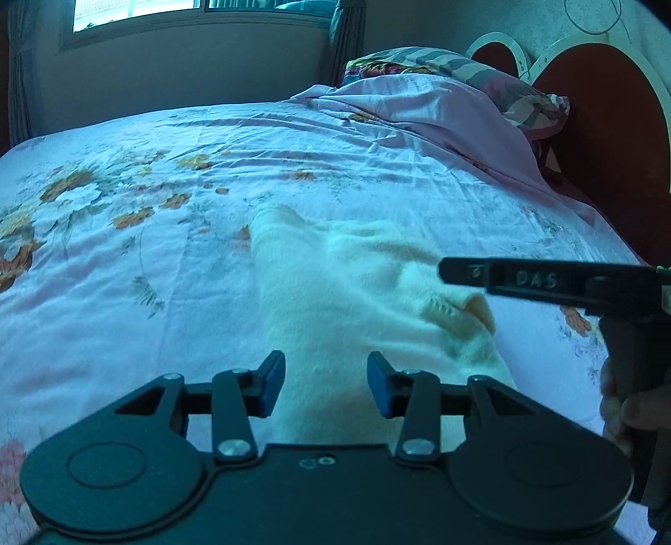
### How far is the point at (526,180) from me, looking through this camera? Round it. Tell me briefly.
26 inches, roughly.

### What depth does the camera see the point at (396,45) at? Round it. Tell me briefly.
Somewhere near 59 inches.

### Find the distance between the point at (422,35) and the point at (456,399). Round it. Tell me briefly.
About 79 inches, straight-line.

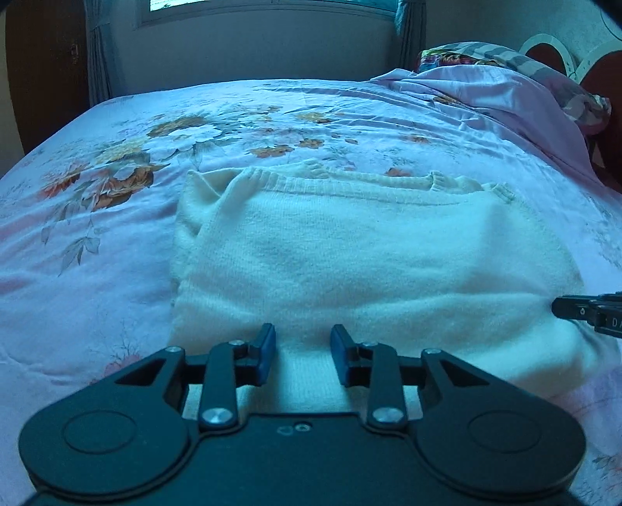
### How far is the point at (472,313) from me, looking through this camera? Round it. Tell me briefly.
7 inches, roughly.

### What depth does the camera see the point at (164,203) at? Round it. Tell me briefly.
Somewhere near 11 inches.

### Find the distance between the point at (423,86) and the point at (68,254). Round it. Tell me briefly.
About 40 inches, straight-line.

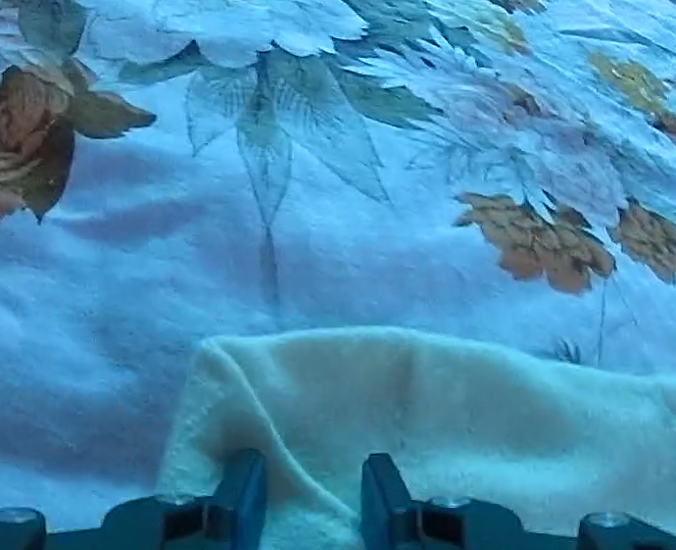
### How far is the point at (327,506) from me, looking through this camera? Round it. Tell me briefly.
6 inches, roughly.

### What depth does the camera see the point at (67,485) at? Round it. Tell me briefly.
Somewhere near 6 inches.

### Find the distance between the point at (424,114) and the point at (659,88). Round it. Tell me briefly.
About 9 inches, straight-line.

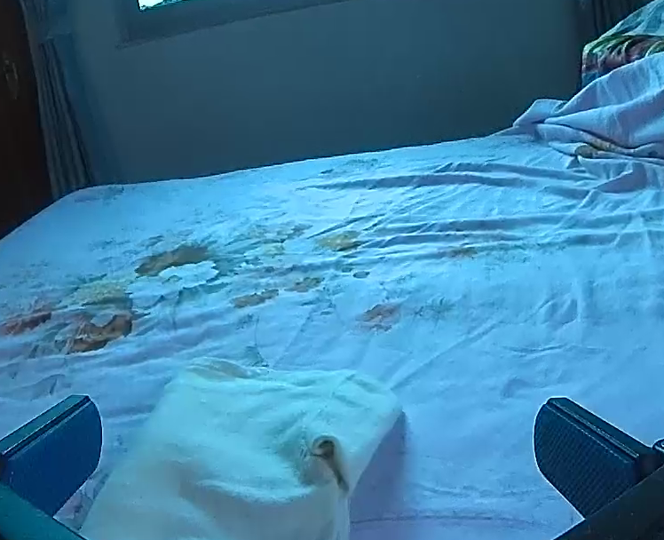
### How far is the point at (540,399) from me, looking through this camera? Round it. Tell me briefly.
21 inches, roughly.

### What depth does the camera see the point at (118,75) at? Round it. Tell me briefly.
Somewhere near 90 inches.

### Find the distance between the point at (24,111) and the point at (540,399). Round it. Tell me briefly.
About 94 inches, straight-line.

